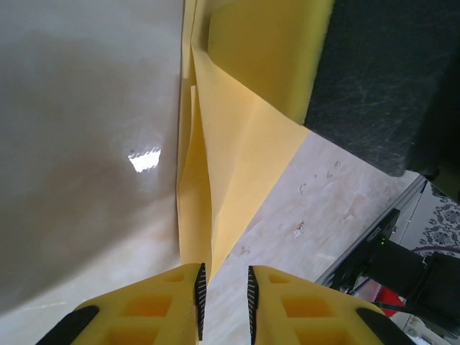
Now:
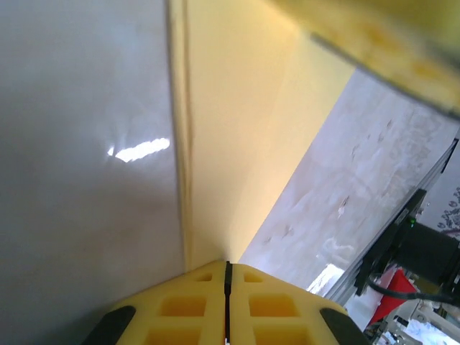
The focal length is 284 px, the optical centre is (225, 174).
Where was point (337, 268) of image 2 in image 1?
hidden
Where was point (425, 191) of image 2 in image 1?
[399, 211]
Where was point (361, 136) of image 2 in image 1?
[307, 177]
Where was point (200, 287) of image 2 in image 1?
[169, 288]
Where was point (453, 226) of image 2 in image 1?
[434, 242]
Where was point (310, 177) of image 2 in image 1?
[260, 210]
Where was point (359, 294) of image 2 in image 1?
hidden
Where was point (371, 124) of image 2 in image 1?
[315, 167]
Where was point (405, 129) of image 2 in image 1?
[358, 164]
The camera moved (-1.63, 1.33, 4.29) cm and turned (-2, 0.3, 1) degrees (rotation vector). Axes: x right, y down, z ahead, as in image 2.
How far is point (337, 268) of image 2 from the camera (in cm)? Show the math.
In image 1: hidden, so can't triangulate
Estimated depth ≈ 22.9 cm
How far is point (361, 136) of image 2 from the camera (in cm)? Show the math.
In image 1: (307, 177)
Lens distortion: small
Corrected for the turn = (307, 177) rotated by (2, -0.3, -1) degrees = (305, 166)
Disparity in x = 305 - 361 = -56 px
Pixels from centre = 305 - 225 = 80 px
Depth = (focal length × move right - pixels from centre × move ahead) / disparity = (284 × (-1.63) - 80 × 4.29) / (-56) = (-462.92 - 343.2) / (-56) = -806.12 / (-56) = 14.4 cm
